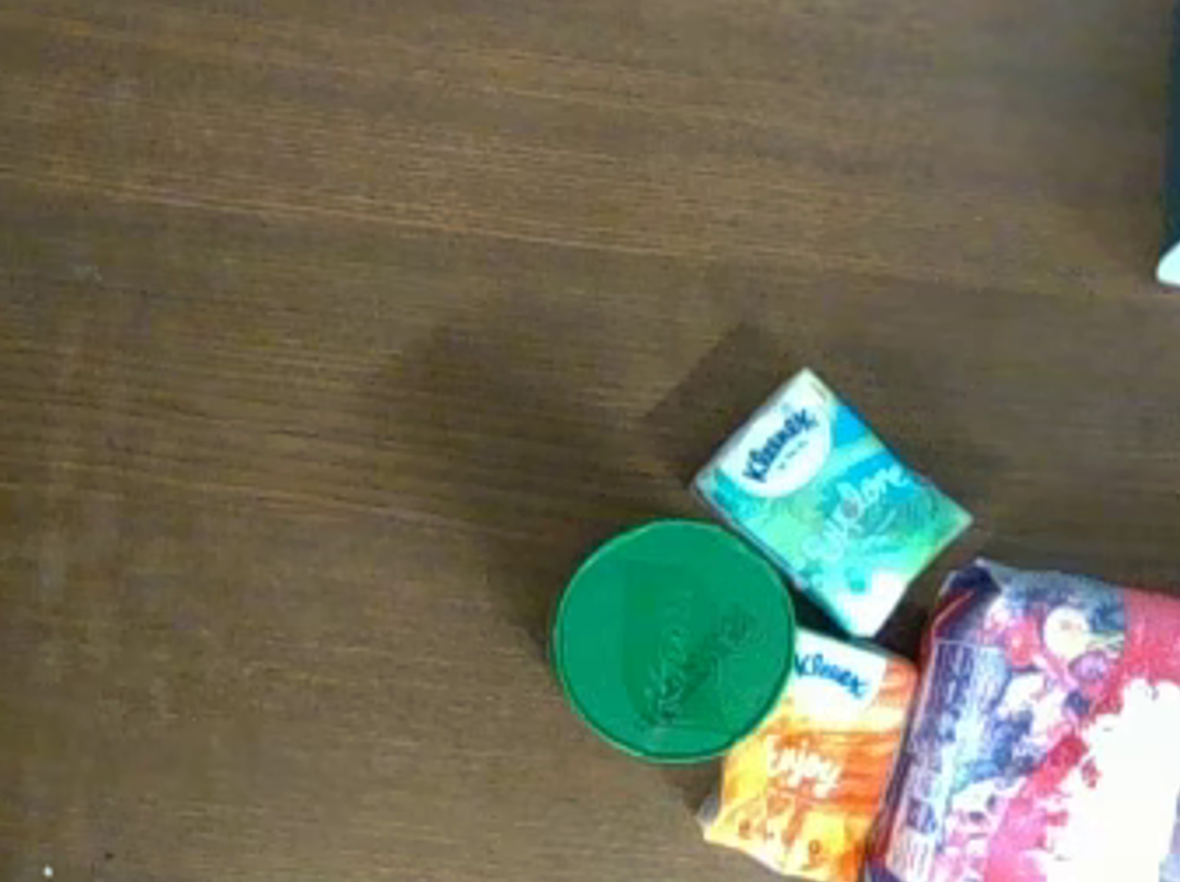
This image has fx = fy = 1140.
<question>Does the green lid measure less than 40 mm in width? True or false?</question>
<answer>false</answer>
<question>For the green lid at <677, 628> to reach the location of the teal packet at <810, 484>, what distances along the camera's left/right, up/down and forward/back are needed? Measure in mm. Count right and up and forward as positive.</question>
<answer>50, 44, 50</answer>
